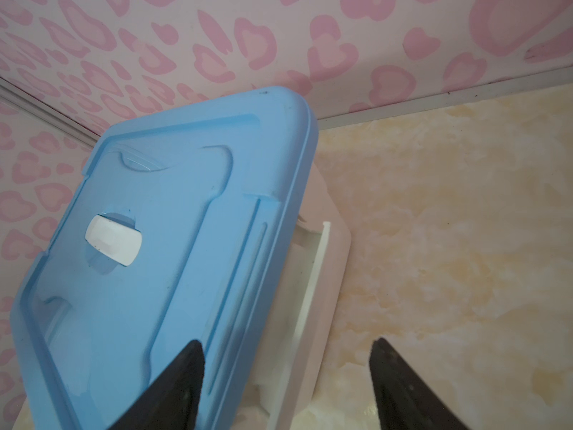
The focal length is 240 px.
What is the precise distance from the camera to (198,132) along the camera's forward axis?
18.8 centimetres

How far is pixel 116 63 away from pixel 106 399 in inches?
18.78

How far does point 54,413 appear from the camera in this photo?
14.6 cm

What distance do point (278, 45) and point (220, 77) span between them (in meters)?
0.118

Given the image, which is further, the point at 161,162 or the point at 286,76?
the point at 286,76

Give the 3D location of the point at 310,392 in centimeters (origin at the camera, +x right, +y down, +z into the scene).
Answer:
(2.4, 16.3, 23.6)

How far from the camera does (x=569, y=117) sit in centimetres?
21.5

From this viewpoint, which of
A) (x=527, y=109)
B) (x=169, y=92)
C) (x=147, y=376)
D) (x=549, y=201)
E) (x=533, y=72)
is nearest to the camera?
(x=147, y=376)

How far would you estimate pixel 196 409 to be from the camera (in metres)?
0.087

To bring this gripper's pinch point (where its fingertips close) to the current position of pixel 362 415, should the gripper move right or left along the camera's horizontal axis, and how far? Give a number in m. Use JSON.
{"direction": "right", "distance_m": 0.070}

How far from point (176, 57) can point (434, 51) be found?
349mm

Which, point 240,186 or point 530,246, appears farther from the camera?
point 530,246

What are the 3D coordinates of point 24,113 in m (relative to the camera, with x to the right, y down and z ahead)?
(-0.652, -0.236, 0.592)

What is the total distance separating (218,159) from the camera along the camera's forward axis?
156mm

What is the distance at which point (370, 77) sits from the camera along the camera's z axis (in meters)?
0.313

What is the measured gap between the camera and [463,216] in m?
0.230

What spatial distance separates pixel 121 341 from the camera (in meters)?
0.144

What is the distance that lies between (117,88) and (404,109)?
1.705 ft

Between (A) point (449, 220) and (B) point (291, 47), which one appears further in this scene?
(B) point (291, 47)

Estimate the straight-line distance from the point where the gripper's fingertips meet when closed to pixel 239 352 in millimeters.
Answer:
23

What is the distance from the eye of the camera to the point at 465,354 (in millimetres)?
196

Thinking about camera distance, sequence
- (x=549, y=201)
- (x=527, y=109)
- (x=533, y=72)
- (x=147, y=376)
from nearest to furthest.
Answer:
(x=147, y=376), (x=549, y=201), (x=527, y=109), (x=533, y=72)

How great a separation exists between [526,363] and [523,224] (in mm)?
102

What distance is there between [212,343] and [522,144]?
302 millimetres

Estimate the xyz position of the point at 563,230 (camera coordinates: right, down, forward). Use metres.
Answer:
(0.219, 0.011, 0.192)

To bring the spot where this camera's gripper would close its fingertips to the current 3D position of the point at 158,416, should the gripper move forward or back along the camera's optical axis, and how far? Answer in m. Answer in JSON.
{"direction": "back", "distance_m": 0.032}

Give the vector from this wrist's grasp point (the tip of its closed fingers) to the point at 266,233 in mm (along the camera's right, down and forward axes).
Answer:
(-8, -42, 24)
